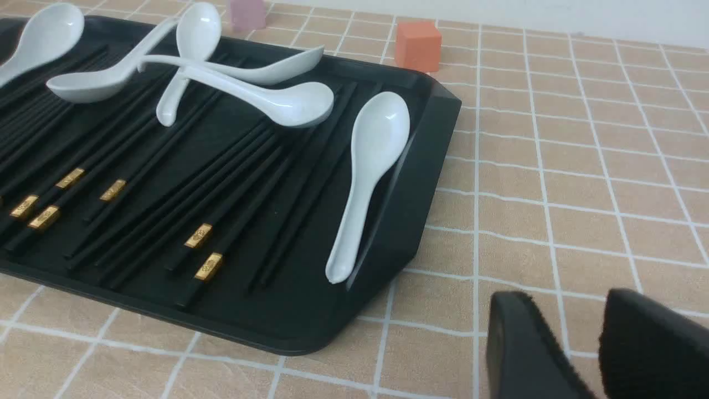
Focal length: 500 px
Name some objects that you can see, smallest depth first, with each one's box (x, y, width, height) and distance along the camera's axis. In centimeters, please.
1. black tray: [0, 17, 461, 338], 26.8 cm
2. black chopstick: [97, 135, 181, 152], 30.6 cm
3. black chopstick: [83, 54, 145, 179], 32.7 cm
4. black chopstick: [4, 111, 153, 143], 32.8 cm
5. black chopstick: [245, 82, 113, 210], 36.0 cm
6. black chopstick: [250, 83, 133, 207], 36.3 cm
7. white spoon: [325, 92, 85, 192], 37.2 cm
8. white spoon: [177, 66, 157, 61], 37.2 cm
9. white spoon: [47, 18, 130, 85], 39.4 cm
10. white spoon: [138, 46, 186, 39], 44.3 cm
11. black chopstick: [0, 44, 108, 69], 45.7 cm
12. white spoon: [0, 3, 84, 85], 46.5 cm
13. orange block: [395, 22, 46, 50], 46.6 cm
14. white spoon: [156, 2, 66, 124], 47.1 cm

